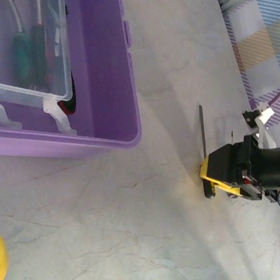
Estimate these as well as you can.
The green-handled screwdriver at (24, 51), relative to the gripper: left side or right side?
left
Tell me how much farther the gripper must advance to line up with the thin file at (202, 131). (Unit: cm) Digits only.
39.2
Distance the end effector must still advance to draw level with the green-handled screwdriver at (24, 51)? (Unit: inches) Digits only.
8.5
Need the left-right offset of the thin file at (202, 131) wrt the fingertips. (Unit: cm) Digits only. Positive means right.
10.0
